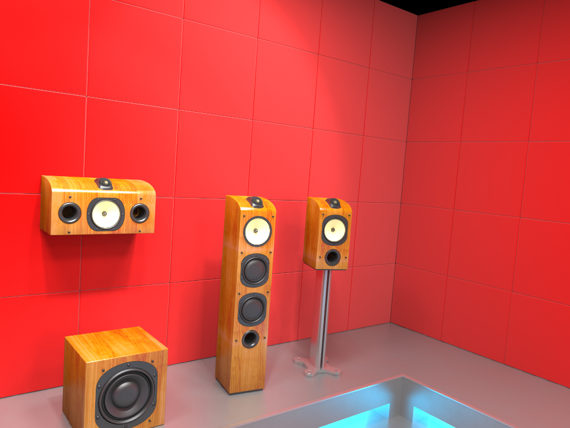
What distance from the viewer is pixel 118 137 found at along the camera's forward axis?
2.61m

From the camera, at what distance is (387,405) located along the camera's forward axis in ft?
9.82

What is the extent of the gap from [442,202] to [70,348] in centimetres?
273

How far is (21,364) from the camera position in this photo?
2.44 meters

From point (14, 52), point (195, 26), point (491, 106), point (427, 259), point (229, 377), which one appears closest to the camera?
point (14, 52)

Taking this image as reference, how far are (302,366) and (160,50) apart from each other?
203cm

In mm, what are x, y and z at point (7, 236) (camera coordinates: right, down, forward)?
(-1317, 104, 2342)

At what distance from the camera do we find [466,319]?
3.57 metres

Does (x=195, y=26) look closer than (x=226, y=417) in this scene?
No

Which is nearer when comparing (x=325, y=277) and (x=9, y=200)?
(x=9, y=200)

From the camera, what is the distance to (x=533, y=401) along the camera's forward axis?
279 centimetres

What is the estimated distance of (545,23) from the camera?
3.14 metres

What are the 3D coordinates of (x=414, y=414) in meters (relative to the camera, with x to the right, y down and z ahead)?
(0.78, 1.21, 2.98)

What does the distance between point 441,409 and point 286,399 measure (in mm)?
915

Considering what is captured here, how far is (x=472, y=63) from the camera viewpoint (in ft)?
11.6

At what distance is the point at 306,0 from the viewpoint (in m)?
3.25

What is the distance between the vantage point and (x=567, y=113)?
303 centimetres

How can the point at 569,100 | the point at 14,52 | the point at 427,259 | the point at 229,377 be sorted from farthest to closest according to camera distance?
the point at 427,259 > the point at 569,100 > the point at 229,377 > the point at 14,52

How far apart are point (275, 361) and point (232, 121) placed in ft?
4.99

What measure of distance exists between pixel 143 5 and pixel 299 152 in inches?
52.0

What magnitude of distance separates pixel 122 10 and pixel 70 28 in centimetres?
29

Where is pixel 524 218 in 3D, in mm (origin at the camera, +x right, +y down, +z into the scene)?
(1570, 31, 3242)
